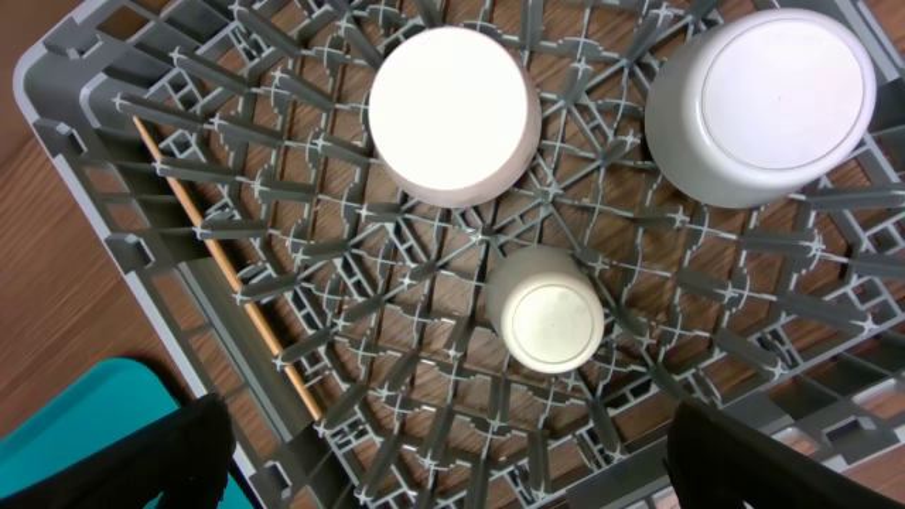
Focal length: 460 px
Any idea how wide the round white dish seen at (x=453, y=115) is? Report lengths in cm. 10.1 cm
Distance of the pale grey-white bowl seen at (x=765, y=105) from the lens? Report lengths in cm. 24.6 cm
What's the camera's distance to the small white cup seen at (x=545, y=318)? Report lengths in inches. 10.0 in
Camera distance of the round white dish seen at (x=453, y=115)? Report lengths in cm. 27.7 cm
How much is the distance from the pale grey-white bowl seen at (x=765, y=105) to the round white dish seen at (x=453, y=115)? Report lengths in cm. 17.2 cm
